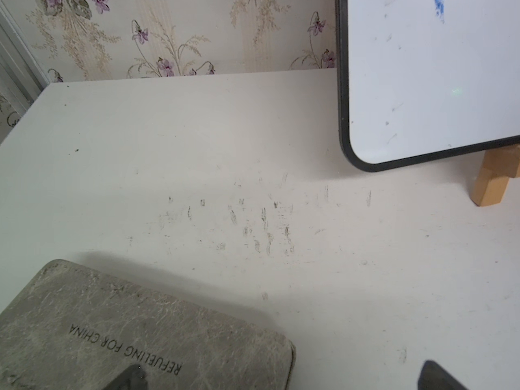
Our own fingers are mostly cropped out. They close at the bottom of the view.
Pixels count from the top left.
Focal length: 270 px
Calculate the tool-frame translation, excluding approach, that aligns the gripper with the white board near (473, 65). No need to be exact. 118 mm to the right, then 93 mm up
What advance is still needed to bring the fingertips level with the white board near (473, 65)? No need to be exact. 129 mm
